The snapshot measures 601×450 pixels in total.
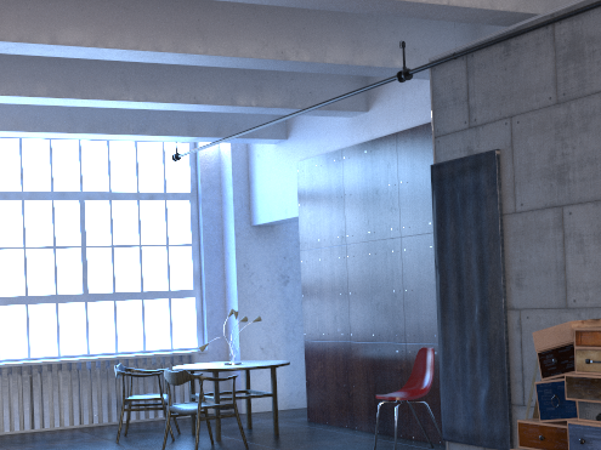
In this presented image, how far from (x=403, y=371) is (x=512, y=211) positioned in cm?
360

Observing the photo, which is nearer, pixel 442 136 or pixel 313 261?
pixel 442 136

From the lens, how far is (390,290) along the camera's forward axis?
36.8 ft

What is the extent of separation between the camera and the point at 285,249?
14.6m

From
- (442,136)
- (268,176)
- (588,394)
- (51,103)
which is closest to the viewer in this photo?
(588,394)

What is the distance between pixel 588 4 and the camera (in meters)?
7.12

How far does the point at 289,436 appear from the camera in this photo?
455 inches

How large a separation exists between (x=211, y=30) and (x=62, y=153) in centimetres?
567

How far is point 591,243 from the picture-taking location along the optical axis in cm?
708

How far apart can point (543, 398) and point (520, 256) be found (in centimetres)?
151

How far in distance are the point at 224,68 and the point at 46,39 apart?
3.05 m

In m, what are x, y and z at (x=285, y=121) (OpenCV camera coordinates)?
(-0.18, -1.27, 13.42)

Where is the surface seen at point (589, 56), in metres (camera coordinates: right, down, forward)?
(1.88, -1.10, 7.11)

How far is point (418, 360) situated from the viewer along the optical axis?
1020 centimetres

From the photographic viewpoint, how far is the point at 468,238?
823 centimetres

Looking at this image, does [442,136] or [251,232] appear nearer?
[442,136]

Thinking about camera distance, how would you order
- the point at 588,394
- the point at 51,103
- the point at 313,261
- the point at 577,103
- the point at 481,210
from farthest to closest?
the point at 313,261, the point at 51,103, the point at 481,210, the point at 577,103, the point at 588,394

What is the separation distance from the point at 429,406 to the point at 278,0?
4905mm

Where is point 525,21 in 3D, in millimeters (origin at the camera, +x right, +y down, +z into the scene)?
(1579, -1431, 7687)

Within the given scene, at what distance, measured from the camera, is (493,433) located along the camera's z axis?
7.96m

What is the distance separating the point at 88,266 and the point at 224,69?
4.11 metres

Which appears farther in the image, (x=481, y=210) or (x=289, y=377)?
(x=289, y=377)

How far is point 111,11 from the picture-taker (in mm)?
8358
